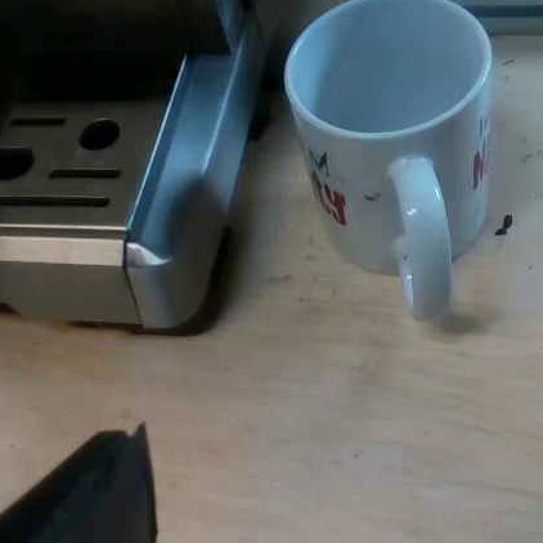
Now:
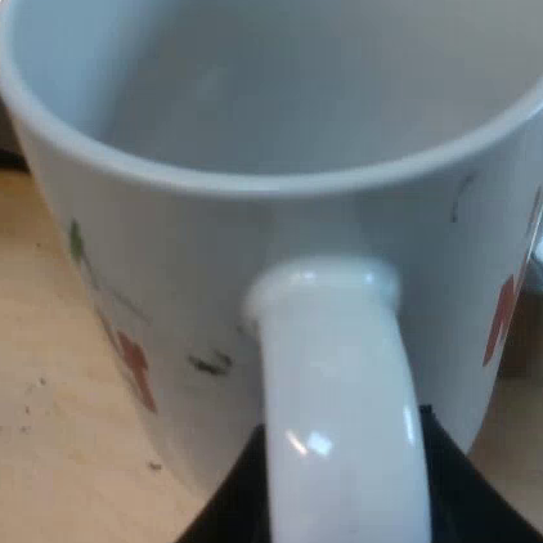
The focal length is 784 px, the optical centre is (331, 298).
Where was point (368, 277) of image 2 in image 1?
moved
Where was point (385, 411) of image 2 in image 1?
moved
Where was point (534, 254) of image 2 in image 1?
[150, 234]
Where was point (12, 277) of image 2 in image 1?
out of view
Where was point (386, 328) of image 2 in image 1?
moved
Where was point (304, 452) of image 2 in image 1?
moved
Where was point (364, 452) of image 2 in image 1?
moved
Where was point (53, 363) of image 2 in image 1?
out of view
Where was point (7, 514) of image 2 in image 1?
out of view
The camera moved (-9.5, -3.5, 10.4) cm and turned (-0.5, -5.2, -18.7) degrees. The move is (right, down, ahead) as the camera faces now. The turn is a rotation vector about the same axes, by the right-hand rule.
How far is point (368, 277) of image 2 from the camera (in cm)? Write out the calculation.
In image 1: it moved, so can't triangulate
Depth ≈ 9.9 cm
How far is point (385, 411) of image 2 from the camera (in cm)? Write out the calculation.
In image 1: it moved, so can't triangulate
Depth ≈ 8.4 cm
